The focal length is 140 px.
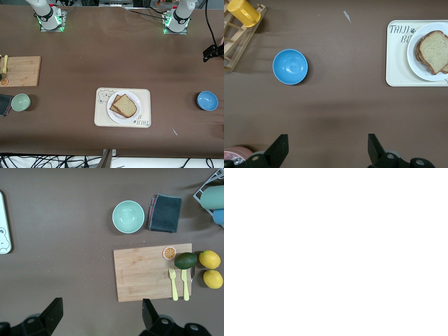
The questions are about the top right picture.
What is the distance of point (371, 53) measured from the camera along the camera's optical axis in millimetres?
556

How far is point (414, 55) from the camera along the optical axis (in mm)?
552

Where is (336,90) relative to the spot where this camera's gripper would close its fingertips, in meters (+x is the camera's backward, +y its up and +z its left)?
(-0.408, 0.040, -0.005)

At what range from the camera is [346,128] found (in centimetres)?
58.6

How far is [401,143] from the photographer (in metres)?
0.588

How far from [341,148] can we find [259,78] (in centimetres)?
46.2

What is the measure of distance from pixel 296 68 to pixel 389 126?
18.45 inches

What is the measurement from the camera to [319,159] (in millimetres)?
601

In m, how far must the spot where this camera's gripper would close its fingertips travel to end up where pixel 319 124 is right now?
0.440

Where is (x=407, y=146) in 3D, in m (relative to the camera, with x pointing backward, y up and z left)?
(-0.588, -0.267, -0.307)

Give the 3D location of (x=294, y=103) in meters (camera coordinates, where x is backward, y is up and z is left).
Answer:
(-0.579, -0.078, 0.184)

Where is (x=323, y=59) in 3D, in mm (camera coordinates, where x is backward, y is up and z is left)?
(-560, 108, 57)

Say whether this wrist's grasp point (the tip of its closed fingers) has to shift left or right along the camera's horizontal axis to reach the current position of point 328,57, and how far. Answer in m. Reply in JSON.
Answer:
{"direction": "left", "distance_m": 0.027}

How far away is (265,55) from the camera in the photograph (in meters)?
0.562

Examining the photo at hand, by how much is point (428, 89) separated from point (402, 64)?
6.02 inches

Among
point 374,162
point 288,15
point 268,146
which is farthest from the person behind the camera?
point 268,146

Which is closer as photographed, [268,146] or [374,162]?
[374,162]

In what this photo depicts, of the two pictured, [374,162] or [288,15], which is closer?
[374,162]

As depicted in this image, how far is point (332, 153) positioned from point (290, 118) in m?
0.242

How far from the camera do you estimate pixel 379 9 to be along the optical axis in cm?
53.9

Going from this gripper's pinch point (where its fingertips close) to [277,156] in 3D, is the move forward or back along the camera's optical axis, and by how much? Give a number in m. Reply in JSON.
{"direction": "back", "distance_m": 0.040}

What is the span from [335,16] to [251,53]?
1.256ft

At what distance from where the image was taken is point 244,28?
19.95 inches

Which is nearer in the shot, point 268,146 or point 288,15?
point 288,15

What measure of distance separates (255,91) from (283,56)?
0.670 feet

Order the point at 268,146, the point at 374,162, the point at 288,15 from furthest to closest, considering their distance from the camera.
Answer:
1. the point at 268,146
2. the point at 288,15
3. the point at 374,162

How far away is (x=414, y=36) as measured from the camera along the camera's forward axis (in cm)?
54.3
